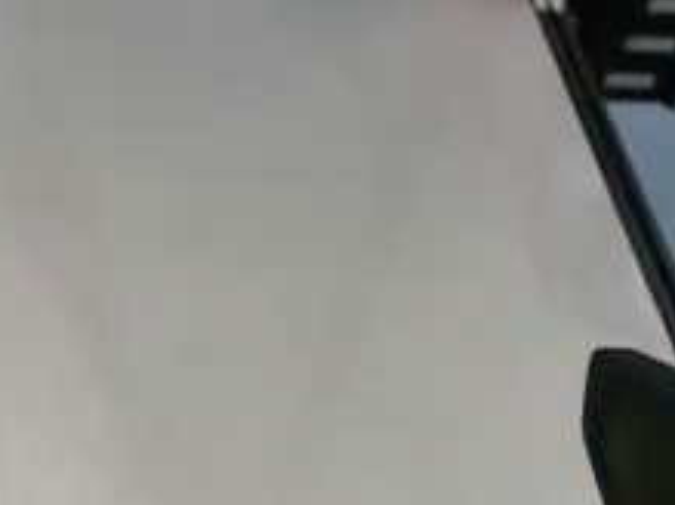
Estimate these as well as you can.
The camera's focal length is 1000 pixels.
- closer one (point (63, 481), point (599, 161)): point (63, 481)
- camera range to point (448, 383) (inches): 20.4
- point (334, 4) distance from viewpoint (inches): 27.0
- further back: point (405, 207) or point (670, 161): point (670, 161)
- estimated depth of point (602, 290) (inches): 22.8
